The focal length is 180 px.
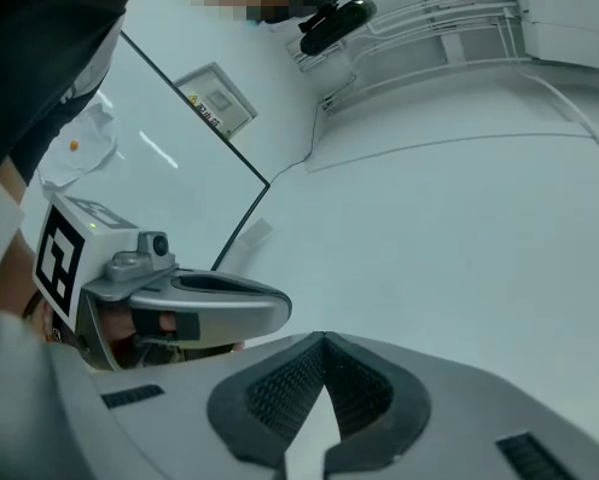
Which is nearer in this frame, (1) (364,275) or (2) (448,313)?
(2) (448,313)

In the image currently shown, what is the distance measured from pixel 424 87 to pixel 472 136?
88.6cm

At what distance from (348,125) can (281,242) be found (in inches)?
45.52

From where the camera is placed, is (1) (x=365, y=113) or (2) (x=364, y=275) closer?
(2) (x=364, y=275)

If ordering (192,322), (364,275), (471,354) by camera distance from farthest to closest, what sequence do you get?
(364,275), (471,354), (192,322)

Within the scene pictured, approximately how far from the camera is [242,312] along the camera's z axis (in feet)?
0.355

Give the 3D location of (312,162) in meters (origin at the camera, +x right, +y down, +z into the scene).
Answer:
(0.084, -0.566, 1.274)

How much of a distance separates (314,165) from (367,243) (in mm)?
837

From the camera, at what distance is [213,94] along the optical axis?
91.2cm

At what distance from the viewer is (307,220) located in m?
0.895

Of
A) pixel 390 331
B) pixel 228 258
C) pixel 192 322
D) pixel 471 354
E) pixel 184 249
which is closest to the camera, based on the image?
pixel 192 322

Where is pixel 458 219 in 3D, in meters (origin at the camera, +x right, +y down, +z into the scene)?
(0.473, -0.063, 0.426)

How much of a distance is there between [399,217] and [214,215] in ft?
2.254

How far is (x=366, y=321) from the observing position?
1.480ft

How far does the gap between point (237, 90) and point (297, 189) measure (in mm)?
785

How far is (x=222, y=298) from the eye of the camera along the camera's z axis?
10.8 cm

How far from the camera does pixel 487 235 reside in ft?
1.133

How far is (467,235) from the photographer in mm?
384

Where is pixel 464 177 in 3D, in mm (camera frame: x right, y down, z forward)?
(580, -229, 476)

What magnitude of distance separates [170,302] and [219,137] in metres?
0.785

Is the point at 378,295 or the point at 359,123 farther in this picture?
the point at 359,123

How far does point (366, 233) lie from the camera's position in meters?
0.624

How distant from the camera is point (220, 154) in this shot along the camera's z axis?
68.9 centimetres
